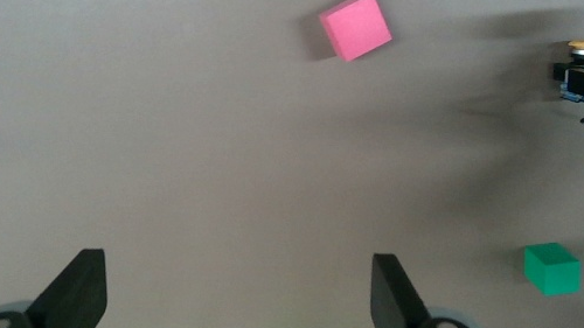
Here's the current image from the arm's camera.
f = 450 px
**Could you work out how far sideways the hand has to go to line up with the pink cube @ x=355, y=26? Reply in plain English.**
Laterally, the pink cube @ x=355, y=26 lies away from the gripper tips by 113 mm to the right.

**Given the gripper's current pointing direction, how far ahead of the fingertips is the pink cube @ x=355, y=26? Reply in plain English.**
The pink cube @ x=355, y=26 lies ahead of the gripper tips, along the gripper axis, by 381 mm.

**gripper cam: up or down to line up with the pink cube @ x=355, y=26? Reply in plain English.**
For the jaws to point directly at the pink cube @ x=355, y=26, the camera frame direction is up.

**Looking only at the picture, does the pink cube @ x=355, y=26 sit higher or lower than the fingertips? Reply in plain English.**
In the picture, the pink cube @ x=355, y=26 appears higher than the fingertips.

